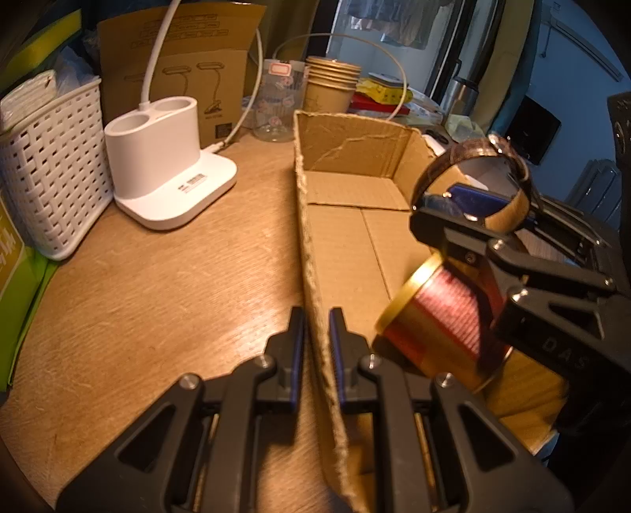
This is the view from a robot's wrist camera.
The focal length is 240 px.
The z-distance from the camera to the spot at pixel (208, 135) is 23.4 centimetres.
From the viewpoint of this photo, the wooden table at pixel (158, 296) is 12.5 centimetres away.
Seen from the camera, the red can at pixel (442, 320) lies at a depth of 9.3 centimetres.
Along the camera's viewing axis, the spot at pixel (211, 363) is 11.0 centimetres out.
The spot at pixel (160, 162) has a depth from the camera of 15.7 centimetres.
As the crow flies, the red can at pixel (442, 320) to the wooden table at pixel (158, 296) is 15.6 centimetres.
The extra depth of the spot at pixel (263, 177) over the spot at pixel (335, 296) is 7.0 centimetres.
